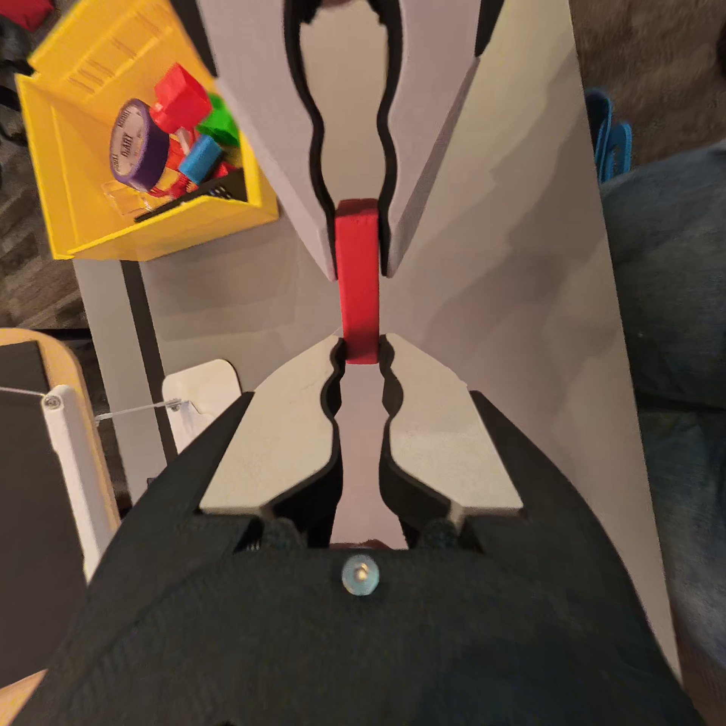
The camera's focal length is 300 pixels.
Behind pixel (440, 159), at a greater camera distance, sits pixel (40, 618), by 17 cm.
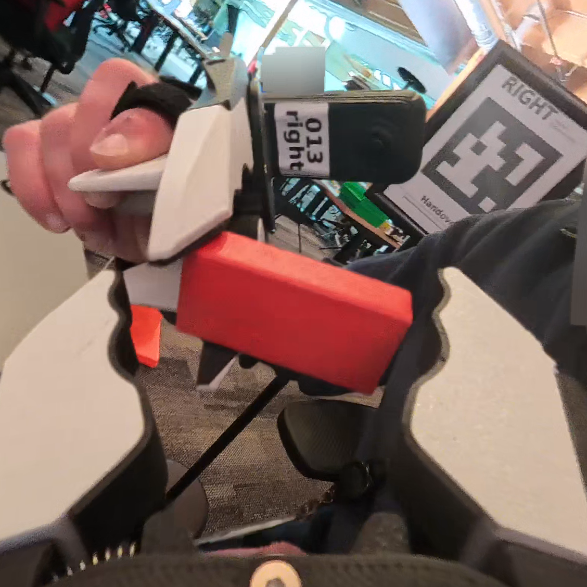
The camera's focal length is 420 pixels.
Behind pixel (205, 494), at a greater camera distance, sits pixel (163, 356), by 38 cm.
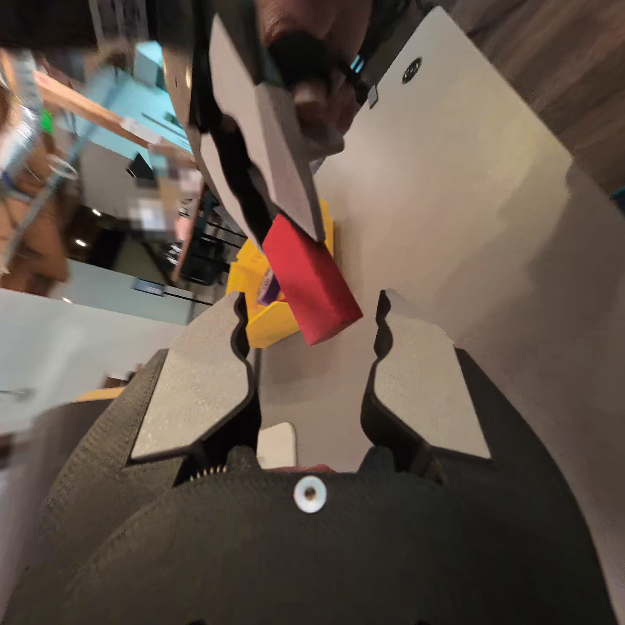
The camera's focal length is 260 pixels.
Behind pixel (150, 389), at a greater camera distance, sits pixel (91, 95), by 461 cm.
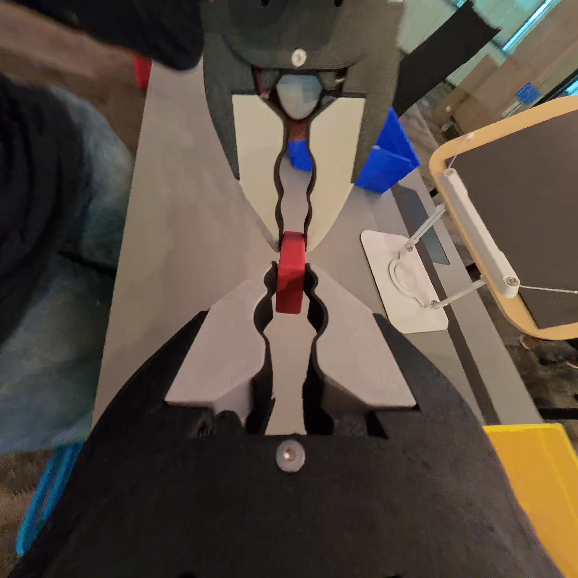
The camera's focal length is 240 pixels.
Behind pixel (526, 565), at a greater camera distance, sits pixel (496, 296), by 28 cm.
